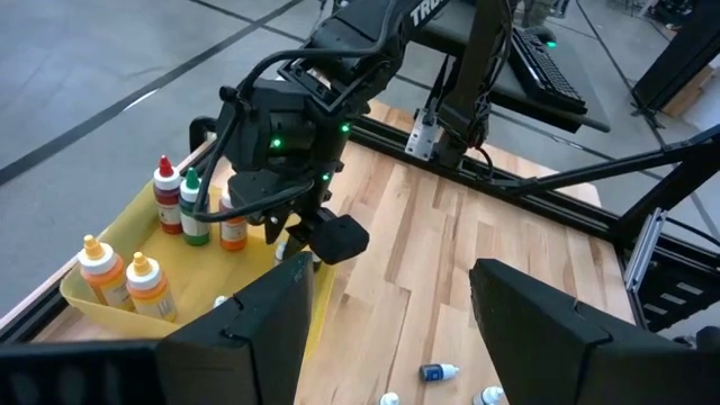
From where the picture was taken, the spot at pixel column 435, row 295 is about 52 centimetres away.
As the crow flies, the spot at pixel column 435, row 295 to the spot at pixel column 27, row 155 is 189 centimetres.
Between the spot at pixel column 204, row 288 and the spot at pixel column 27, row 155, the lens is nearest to the spot at pixel column 204, row 288.
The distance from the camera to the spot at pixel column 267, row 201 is 33 centimetres.
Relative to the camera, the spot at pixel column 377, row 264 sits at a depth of 53 centimetres.
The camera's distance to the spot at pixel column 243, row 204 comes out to 34 centimetres.
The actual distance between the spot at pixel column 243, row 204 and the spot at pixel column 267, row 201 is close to 3 centimetres.
